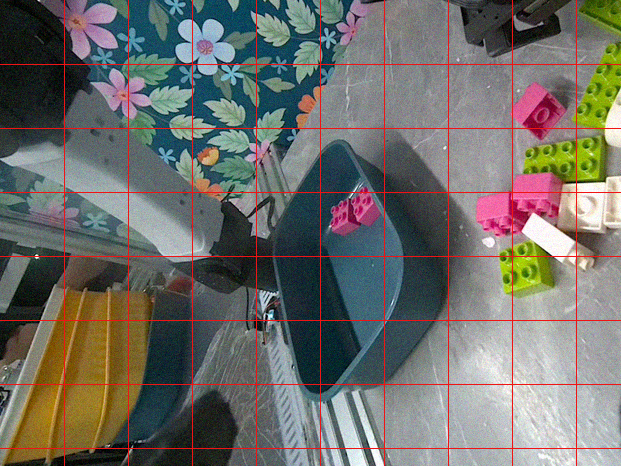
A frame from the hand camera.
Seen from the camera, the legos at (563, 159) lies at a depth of 258 mm.
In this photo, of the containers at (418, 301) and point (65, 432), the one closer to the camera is the containers at (418, 301).
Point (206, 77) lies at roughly 762 mm from the camera.
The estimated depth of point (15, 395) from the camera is 745 mm.
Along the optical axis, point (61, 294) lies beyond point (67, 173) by 510 mm.
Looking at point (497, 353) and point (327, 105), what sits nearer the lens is point (497, 353).
